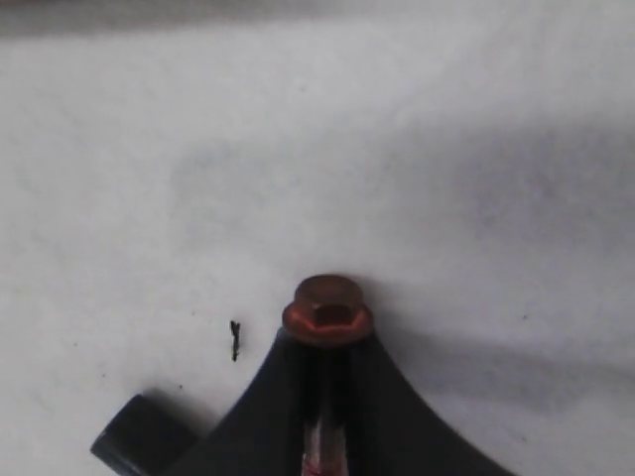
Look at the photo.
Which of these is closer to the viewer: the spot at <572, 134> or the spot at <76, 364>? The spot at <572, 134>
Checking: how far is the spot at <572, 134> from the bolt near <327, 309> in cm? Around 6.3cm
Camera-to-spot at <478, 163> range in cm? Around 10.6cm
